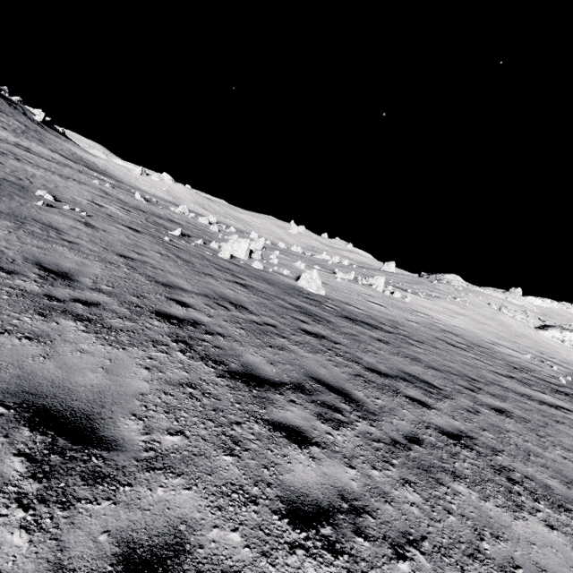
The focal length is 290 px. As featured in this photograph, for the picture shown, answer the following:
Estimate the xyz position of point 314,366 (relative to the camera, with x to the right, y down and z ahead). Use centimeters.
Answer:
(59, 168, 601)

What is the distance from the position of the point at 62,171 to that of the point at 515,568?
36187 mm

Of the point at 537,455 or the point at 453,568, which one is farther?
the point at 537,455

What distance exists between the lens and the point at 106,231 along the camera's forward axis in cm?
1073

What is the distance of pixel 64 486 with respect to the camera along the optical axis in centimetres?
202

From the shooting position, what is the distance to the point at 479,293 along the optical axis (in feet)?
175

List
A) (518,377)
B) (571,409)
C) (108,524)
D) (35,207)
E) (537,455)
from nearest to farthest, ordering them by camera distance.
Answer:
(108,524) → (537,455) → (35,207) → (571,409) → (518,377)

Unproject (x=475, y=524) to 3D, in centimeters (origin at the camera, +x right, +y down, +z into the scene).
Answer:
(219, 274, 331)

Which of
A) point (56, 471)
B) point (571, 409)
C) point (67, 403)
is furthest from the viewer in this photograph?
point (571, 409)

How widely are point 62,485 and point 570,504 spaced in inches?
277

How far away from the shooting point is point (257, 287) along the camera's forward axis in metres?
11.7

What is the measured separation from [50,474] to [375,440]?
379cm

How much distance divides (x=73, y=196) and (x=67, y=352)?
16.8 m

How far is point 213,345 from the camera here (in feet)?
16.8

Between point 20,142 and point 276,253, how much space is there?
124 feet

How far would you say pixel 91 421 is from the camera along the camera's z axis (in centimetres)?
262

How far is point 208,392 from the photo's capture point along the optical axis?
12.2 ft

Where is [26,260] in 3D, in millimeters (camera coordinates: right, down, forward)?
(-4926, -483, 5426)

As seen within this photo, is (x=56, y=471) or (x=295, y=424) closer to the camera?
(x=56, y=471)

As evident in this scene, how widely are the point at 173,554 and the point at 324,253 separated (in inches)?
1884

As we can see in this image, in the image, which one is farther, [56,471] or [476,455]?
[476,455]

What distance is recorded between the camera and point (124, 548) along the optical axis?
181cm

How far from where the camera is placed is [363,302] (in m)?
20.3
